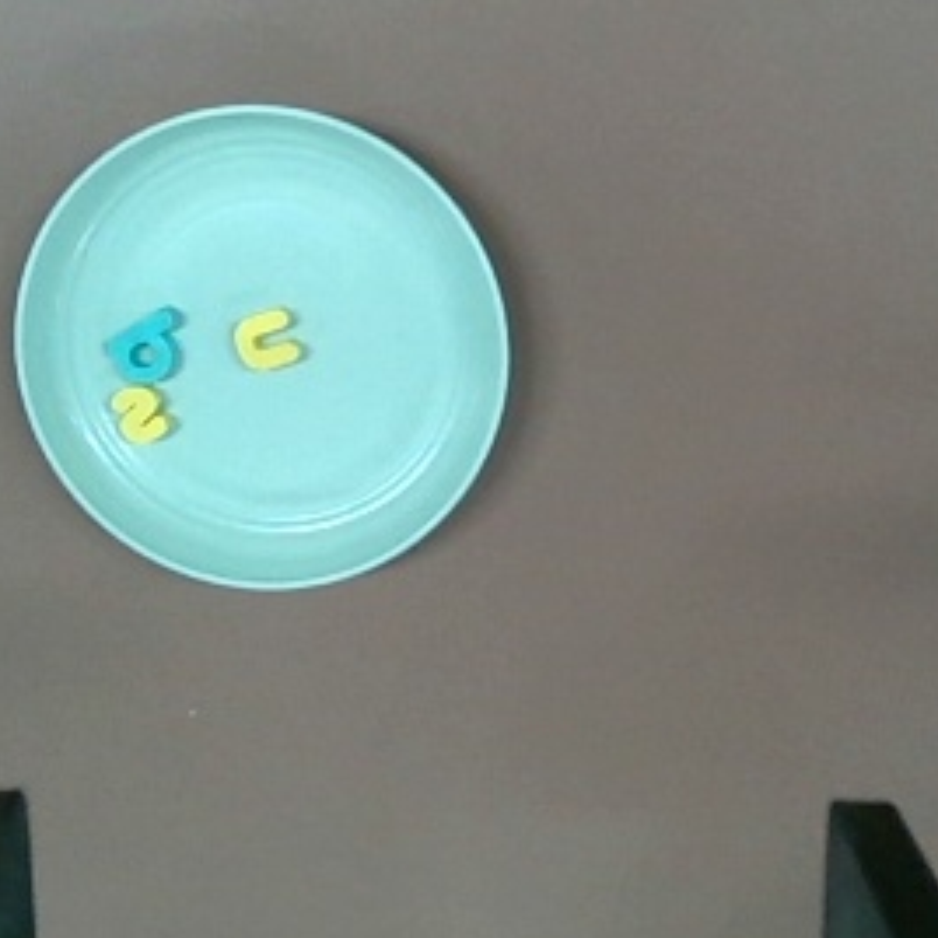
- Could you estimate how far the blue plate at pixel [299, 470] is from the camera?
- 573 millimetres
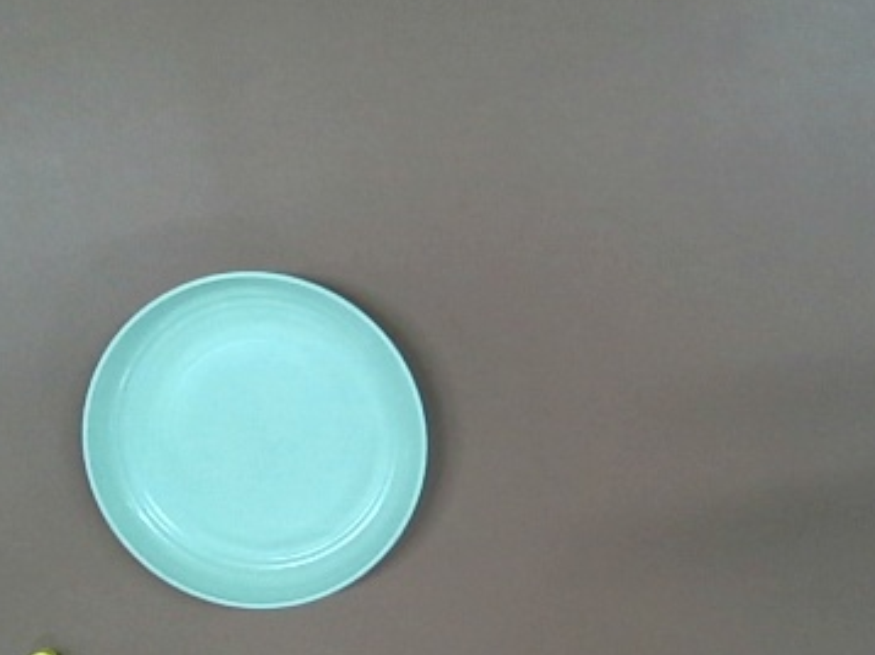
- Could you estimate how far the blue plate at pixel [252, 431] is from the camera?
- 564 millimetres
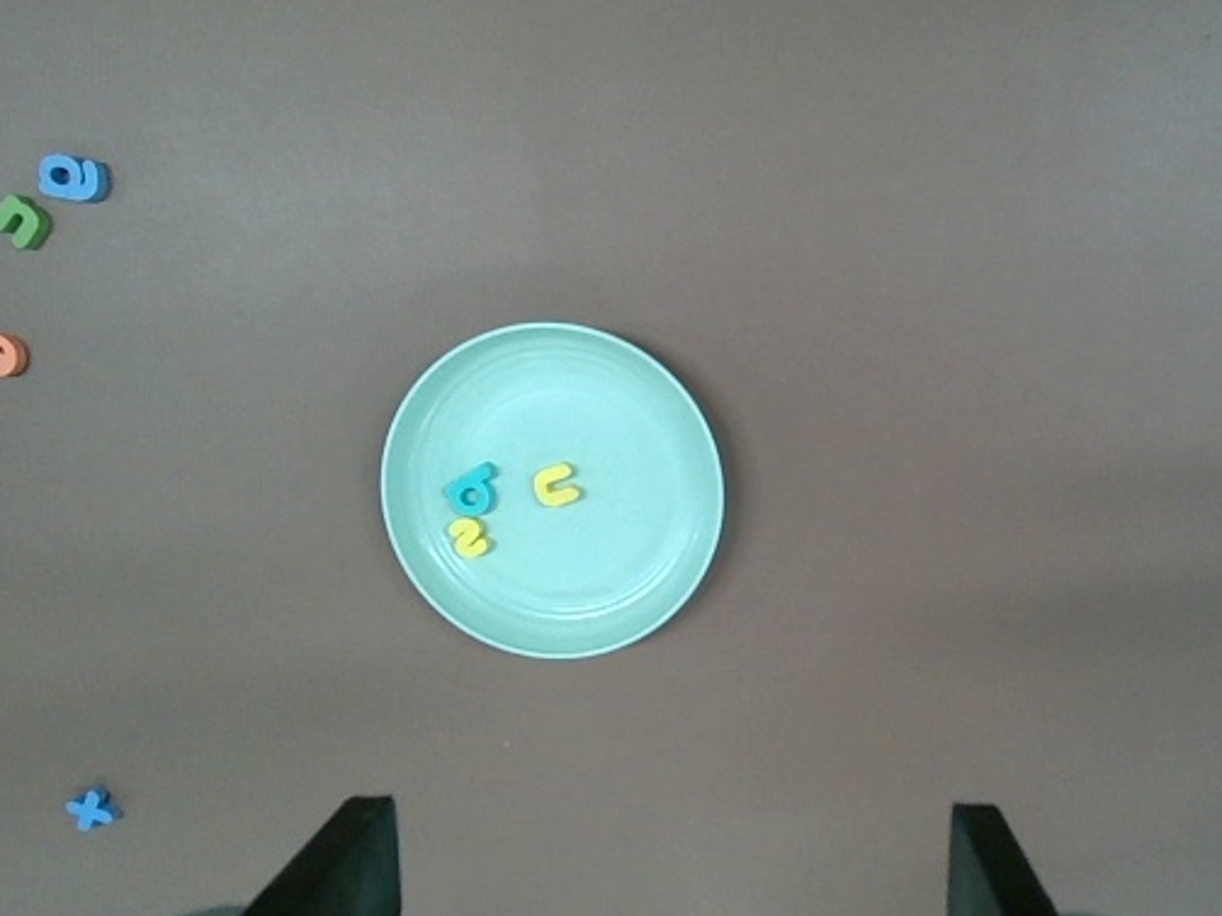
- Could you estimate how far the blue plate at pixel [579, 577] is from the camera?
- 573 millimetres
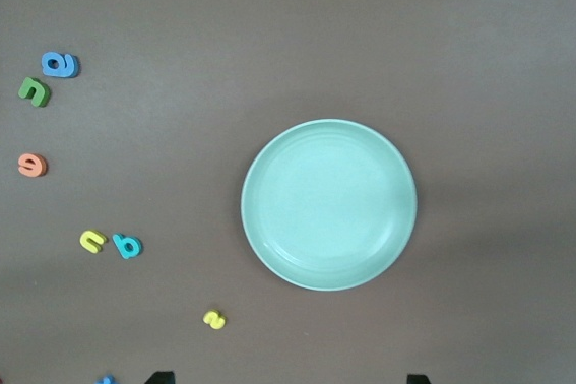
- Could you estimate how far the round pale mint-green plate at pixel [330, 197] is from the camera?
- 465 millimetres
